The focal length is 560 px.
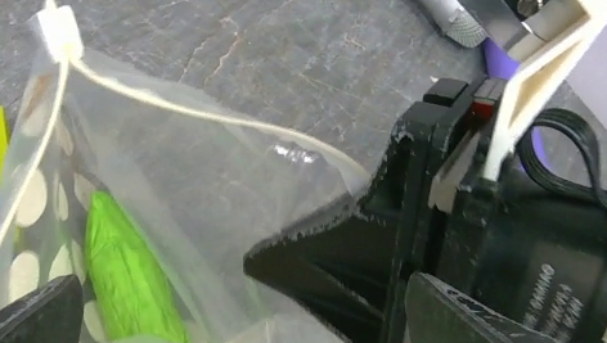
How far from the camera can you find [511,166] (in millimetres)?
178

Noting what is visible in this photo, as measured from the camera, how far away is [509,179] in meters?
0.179

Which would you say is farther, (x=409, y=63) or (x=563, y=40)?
(x=409, y=63)

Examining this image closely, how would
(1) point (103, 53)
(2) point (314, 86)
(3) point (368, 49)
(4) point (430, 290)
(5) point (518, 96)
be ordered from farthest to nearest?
(3) point (368, 49) > (2) point (314, 86) > (1) point (103, 53) > (5) point (518, 96) > (4) point (430, 290)

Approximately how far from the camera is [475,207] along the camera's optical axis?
0.159 m

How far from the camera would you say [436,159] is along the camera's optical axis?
0.170m

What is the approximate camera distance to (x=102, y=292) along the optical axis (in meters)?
0.313

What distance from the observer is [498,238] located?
0.176m

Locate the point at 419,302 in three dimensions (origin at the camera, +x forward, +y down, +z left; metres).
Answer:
(0.138, 0.032, -0.028)

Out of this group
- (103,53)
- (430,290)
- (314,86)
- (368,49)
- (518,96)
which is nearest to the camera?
(430,290)

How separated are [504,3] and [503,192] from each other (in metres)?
0.056

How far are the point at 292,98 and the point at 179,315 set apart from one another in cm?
22.4

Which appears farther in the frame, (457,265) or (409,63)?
(409,63)

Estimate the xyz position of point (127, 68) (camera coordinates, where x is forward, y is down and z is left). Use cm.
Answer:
(43.5, -8.1, 13.9)

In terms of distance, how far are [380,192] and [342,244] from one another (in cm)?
3.5

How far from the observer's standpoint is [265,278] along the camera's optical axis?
249mm

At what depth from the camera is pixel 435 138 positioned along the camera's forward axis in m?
0.169

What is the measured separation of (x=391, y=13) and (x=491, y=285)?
434 mm

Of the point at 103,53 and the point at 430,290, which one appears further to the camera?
the point at 103,53

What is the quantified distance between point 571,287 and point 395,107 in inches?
14.02

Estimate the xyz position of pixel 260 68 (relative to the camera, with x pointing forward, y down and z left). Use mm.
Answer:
(479, -86, 38)

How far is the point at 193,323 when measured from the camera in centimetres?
32.7

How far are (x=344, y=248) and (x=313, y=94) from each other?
287 mm
